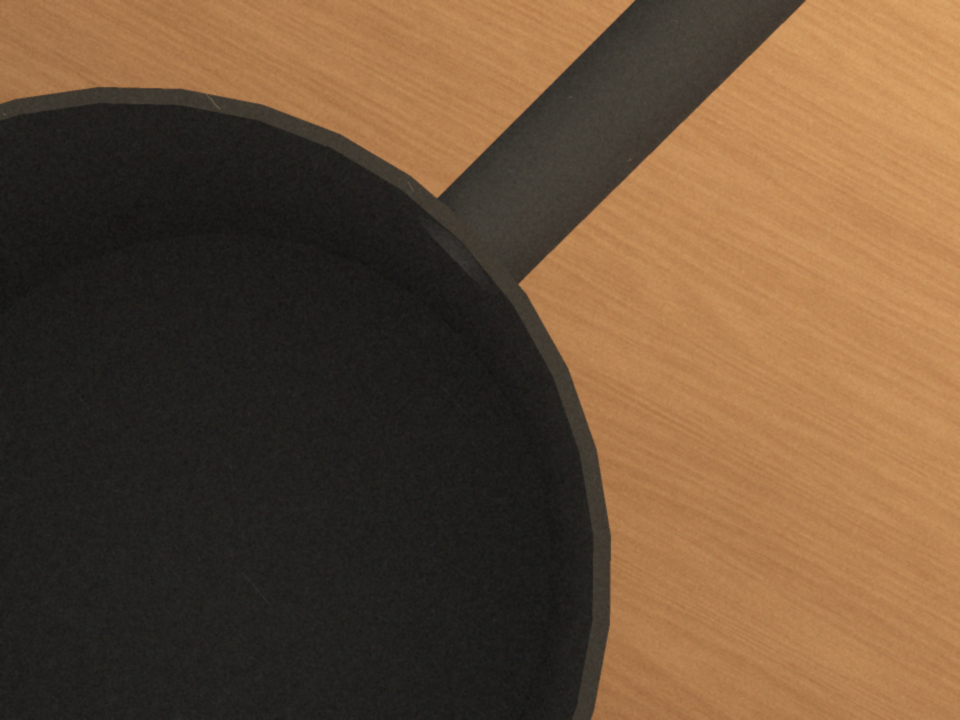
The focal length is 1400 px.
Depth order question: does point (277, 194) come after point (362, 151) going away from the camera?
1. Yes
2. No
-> 1.
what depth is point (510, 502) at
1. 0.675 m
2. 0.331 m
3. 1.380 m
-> 2.
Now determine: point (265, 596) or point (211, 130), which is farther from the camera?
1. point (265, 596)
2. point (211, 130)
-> 1.
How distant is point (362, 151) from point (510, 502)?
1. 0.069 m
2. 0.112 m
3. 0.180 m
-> 2.
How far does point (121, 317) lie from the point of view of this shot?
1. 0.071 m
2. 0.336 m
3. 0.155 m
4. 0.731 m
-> 2.
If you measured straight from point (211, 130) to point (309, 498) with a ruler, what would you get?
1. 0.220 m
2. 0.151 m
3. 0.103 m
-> 3.
